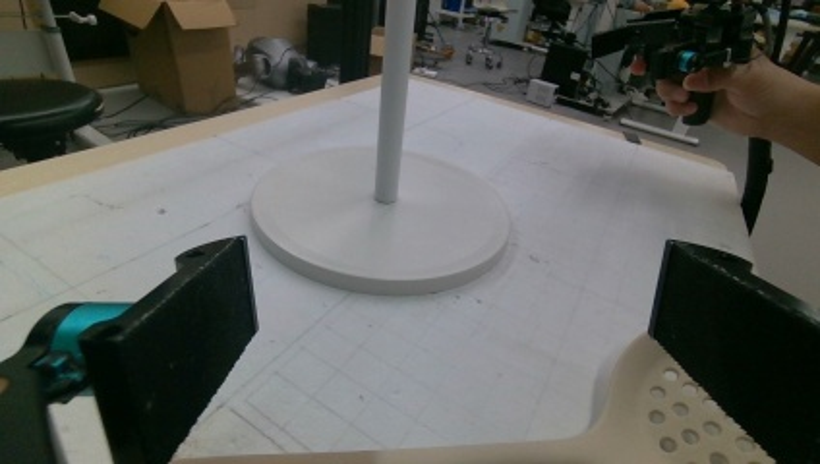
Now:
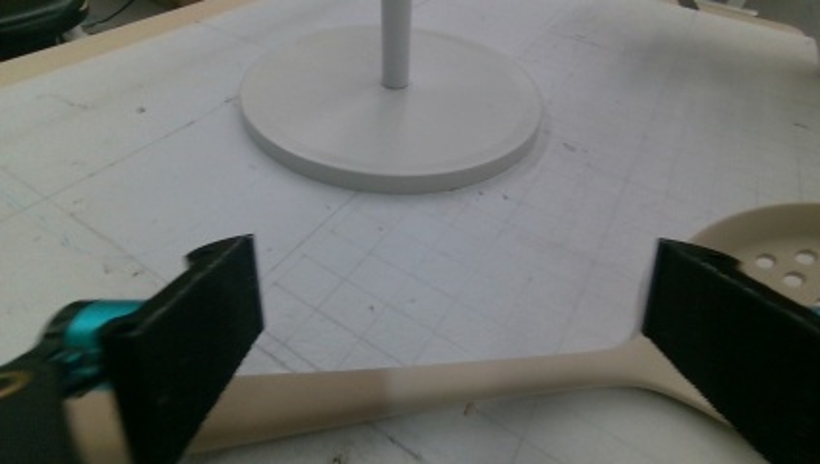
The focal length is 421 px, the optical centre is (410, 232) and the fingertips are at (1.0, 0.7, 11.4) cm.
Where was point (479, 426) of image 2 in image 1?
out of view
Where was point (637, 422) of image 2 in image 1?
out of view
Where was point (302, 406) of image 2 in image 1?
out of view
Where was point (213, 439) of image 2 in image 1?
out of view
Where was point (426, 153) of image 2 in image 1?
[411, 260]
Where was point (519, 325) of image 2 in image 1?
[490, 416]
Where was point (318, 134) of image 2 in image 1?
[318, 240]
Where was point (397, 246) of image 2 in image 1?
[384, 342]
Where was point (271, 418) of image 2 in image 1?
out of view
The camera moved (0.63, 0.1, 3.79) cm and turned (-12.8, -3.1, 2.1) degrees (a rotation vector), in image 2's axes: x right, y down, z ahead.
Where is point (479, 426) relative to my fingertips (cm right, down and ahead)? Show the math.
Same point in image 1: out of view, so can't triangulate
Depth ~ 15.5 cm
Right of the camera = (x - centre x) * depth / focal length = (479 - 410) * 15.5 / 421 = 2.5 cm
Down from the camera = (y - centre y) * depth / focal length = (426 - 232) * 15.5 / 421 = 7.1 cm
Offset = (right, down, depth) - fingertips = (2.5, 7.1, 15.5) - (1.0, 0.7, 11.4) = (1.5, 6.4, 4.1) cm
If I closed now, would that point be between the fingertips? no
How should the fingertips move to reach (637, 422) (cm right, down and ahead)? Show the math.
Same point in image 1: out of view, so can't triangulate
Depth ~ 16.0 cm
Right of the camera = (x - centre x) * depth / focal length = (637 - 410) * 16.0 / 421 = 8.6 cm
Down from the camera = (y - centre y) * depth / focal length = (422 - 232) * 16.0 / 421 = 7.2 cm
Offset = (right, down, depth) - fingertips = (8.6, 7.2, 16.0) - (1.0, 0.7, 11.4) = (7.6, 6.5, 4.6) cm
If I closed now, would that point be between the fingertips? no
